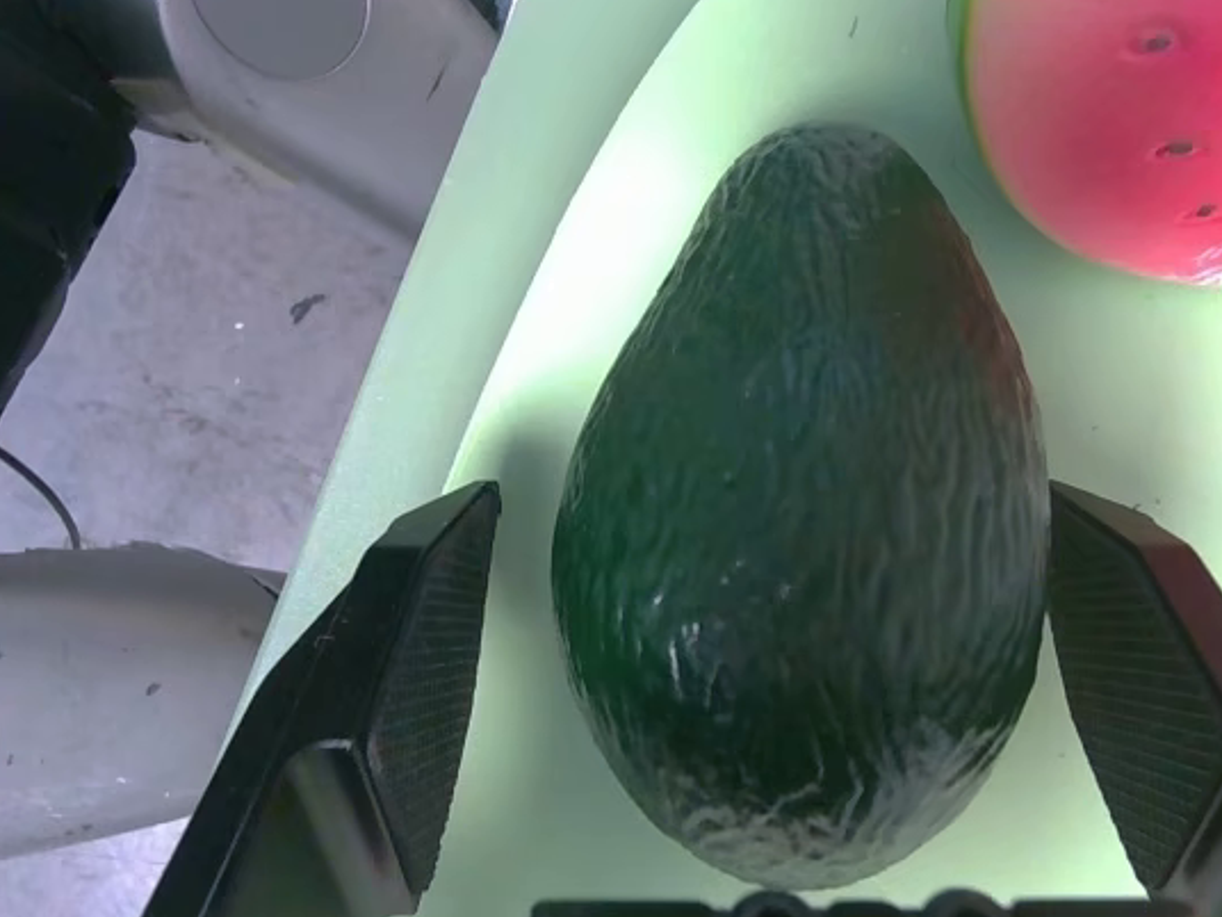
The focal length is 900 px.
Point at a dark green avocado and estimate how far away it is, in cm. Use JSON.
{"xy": [801, 496], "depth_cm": 9.3}
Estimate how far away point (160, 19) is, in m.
0.23
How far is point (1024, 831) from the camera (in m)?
0.14
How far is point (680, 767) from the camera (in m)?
0.10
